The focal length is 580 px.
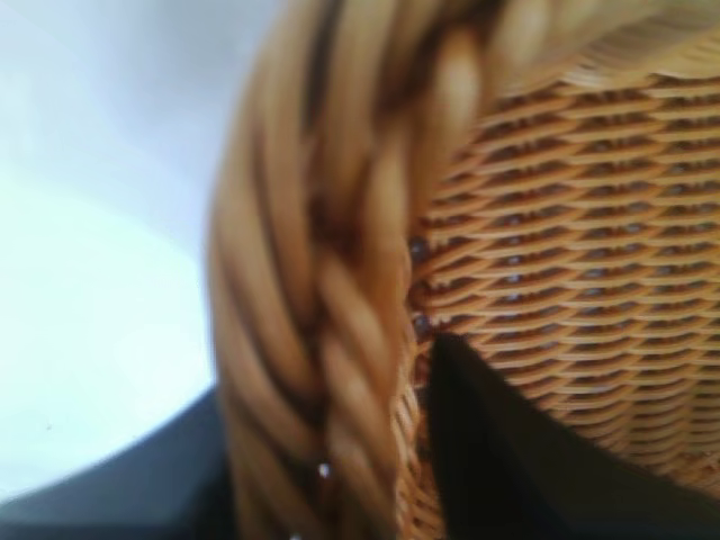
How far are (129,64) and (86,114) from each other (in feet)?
0.045

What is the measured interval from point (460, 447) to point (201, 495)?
0.108ft

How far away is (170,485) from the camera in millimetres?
64

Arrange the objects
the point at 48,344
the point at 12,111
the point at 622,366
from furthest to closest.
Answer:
the point at 622,366, the point at 48,344, the point at 12,111

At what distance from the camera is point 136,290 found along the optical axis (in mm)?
135

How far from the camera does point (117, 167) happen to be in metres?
0.124

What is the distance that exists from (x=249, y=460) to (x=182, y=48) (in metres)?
0.085

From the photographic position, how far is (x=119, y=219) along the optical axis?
0.419 feet

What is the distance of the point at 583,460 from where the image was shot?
0.072 m

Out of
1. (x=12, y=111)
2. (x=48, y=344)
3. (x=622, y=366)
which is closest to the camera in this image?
(x=12, y=111)

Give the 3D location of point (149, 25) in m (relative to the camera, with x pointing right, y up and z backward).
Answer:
(-0.043, 0.046, -0.116)

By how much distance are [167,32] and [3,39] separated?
0.097 ft

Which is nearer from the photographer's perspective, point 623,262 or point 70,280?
point 70,280

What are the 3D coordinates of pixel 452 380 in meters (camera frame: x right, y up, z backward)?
(0.014, -0.021, -0.097)

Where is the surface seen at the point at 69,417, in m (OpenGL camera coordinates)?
(-0.075, -0.041, -0.147)

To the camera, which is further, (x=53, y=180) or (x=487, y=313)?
(x=487, y=313)

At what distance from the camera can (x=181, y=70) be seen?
4.74 inches

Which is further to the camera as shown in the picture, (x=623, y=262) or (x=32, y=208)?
(x=623, y=262)

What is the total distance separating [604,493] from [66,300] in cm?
11.8

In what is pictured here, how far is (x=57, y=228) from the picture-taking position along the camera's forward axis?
125 millimetres

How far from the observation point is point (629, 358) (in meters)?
0.163

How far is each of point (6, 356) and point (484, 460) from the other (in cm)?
11.8

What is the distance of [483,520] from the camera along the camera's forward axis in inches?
2.12
